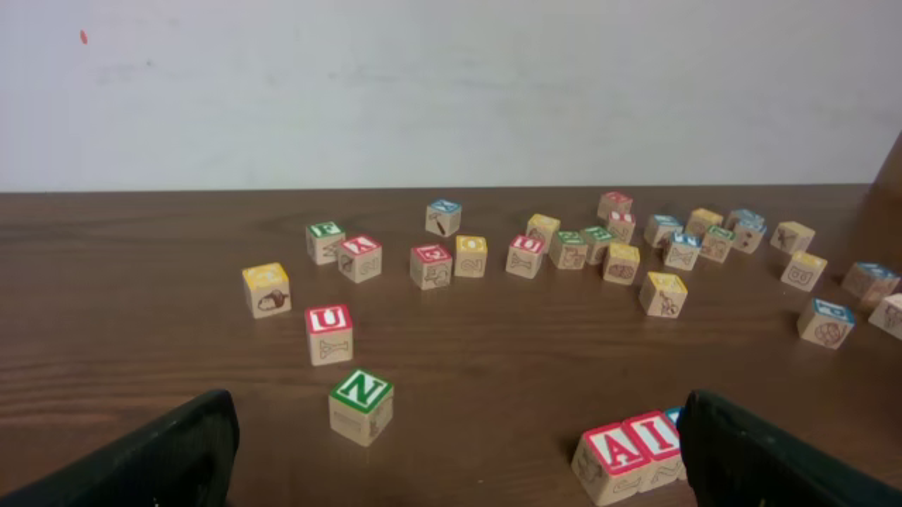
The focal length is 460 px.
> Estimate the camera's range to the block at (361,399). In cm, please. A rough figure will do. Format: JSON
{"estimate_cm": 27}
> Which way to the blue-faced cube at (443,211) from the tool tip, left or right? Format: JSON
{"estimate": "left"}
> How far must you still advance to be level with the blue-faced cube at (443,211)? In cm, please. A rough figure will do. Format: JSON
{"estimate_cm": 40}
